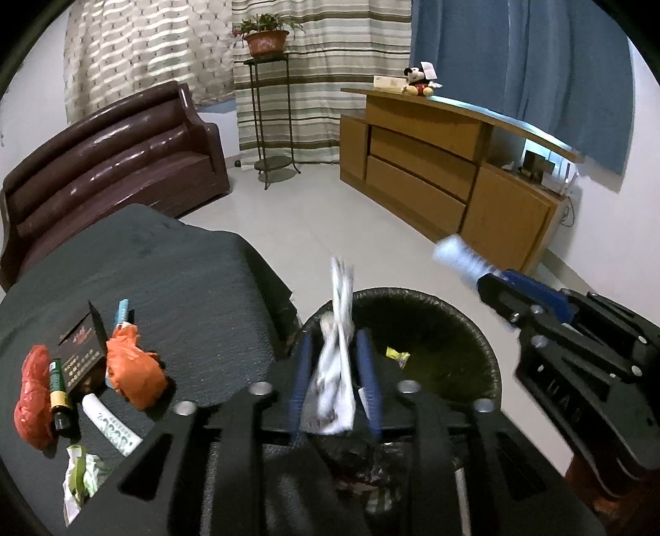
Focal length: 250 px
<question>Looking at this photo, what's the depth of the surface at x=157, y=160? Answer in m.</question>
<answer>1.303</answer>
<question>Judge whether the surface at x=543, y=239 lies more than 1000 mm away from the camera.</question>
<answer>no</answer>
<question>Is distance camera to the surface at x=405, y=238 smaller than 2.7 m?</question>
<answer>yes</answer>
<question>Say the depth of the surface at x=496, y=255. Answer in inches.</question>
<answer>30.7</answer>
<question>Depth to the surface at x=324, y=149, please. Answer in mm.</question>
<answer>1710</answer>
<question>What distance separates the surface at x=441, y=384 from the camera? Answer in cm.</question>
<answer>27.5</answer>
